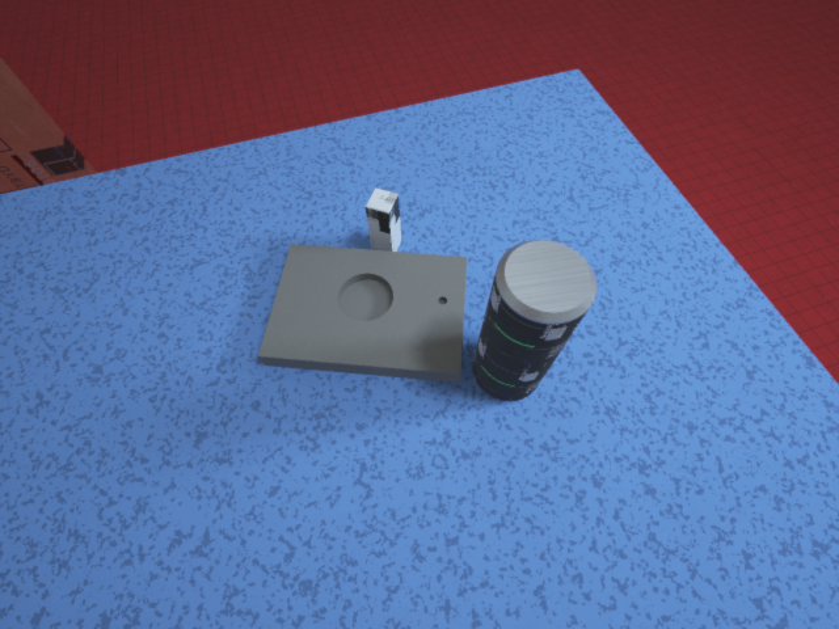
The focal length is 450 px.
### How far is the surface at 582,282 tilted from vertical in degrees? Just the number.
90

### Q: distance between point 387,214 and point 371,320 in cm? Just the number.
8.4

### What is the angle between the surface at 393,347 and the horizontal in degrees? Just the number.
0

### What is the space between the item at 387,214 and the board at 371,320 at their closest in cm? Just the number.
0.5

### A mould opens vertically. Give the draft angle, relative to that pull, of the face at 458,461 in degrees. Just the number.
90

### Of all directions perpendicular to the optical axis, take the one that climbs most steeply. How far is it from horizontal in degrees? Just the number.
29

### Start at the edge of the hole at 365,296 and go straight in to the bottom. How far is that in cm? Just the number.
1.0

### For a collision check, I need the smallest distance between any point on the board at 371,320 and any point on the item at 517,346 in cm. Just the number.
0.9

